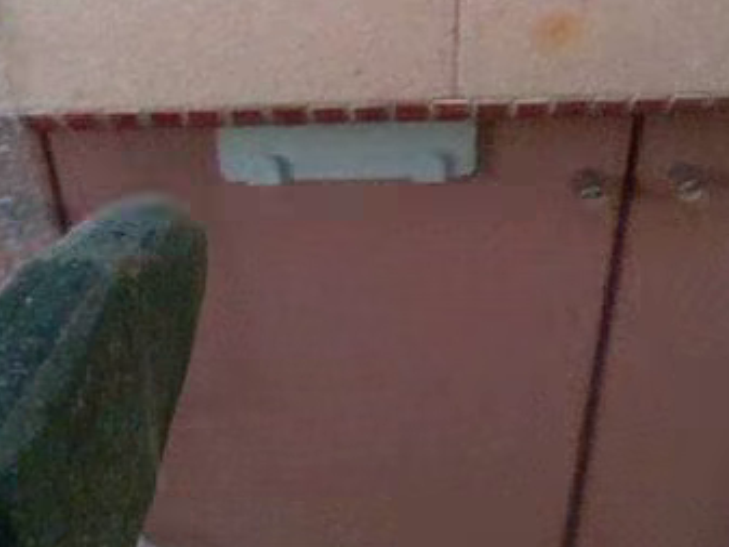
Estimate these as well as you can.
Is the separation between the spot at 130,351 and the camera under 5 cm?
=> No.
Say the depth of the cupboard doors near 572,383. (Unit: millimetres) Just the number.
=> 612
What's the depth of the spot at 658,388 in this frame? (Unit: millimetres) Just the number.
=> 618
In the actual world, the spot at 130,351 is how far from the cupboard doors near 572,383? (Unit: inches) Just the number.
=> 22
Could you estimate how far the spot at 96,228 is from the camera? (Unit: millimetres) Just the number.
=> 85
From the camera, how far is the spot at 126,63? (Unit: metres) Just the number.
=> 0.39
